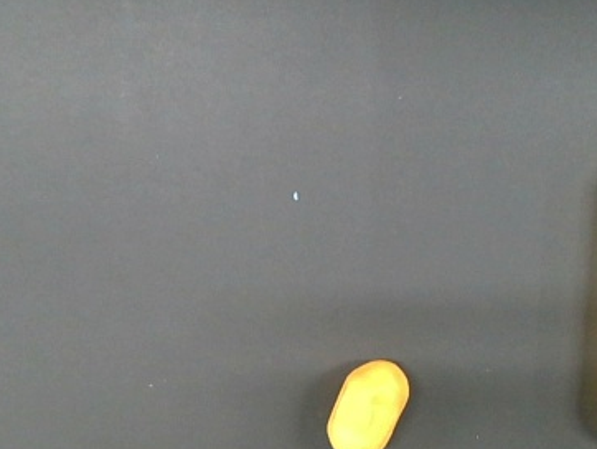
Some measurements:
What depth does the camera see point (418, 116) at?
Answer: It's roughly 0.564 m from the lens.
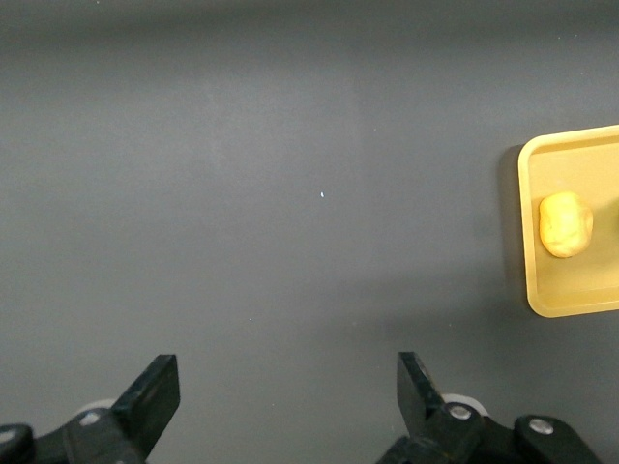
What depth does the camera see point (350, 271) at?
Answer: It's roughly 0.571 m from the lens.
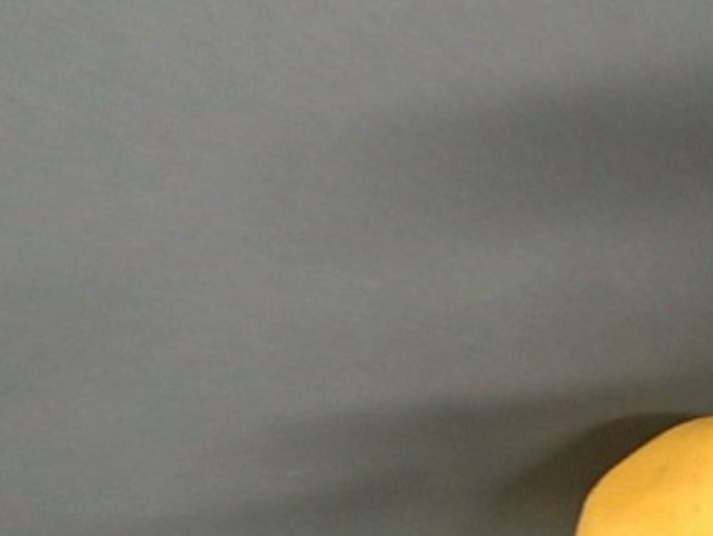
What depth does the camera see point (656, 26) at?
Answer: It's roughly 0.201 m from the lens.
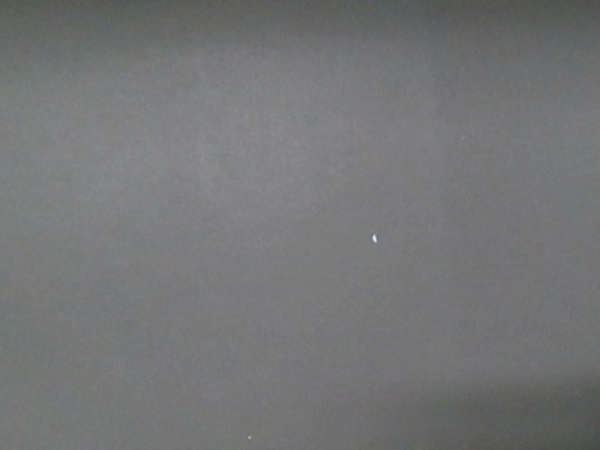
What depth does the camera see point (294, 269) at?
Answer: It's roughly 0.564 m from the lens.
